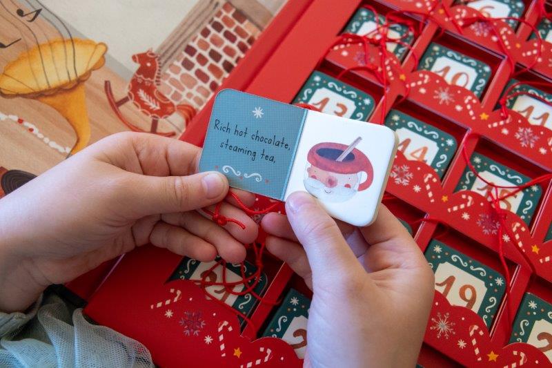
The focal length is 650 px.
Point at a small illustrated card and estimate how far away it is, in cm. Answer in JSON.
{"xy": [299, 155], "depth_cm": 31.6}
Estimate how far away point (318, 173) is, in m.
0.312
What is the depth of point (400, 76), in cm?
39.1
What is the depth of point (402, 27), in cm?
41.6
